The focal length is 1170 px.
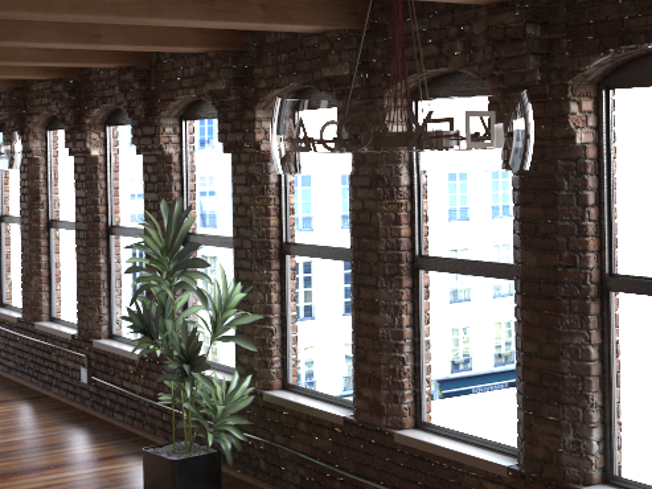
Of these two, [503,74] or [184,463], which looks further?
[184,463]

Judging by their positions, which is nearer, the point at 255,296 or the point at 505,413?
the point at 505,413

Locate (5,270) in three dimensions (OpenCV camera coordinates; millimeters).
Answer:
(-3625, 296, 13107)

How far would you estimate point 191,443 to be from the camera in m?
8.20

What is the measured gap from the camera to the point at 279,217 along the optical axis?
840cm

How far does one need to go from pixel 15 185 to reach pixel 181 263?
18.1 ft

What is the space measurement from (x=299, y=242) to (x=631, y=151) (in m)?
2.98

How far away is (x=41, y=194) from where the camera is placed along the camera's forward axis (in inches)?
470

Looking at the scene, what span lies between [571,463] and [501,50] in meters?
2.11

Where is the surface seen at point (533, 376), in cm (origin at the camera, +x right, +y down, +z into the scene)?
(107, 67, 624)

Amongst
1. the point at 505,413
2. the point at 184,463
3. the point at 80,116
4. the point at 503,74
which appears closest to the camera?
the point at 503,74

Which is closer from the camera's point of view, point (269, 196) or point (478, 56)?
point (478, 56)

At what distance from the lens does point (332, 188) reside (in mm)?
7917

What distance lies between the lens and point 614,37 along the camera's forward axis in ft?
18.3

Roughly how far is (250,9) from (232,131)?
1993 mm

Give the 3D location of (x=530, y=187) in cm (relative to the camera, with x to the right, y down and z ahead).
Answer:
(106, -30, 615)

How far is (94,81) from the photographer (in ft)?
34.1

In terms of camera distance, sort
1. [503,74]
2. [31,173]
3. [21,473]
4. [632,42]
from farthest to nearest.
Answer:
[31,173] > [21,473] > [503,74] > [632,42]

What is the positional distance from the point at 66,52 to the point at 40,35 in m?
1.67

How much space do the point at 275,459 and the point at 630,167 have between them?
3609 mm

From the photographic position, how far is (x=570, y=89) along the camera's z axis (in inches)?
231

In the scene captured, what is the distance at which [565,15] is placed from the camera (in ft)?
19.1

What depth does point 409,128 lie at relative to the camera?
3.26 metres
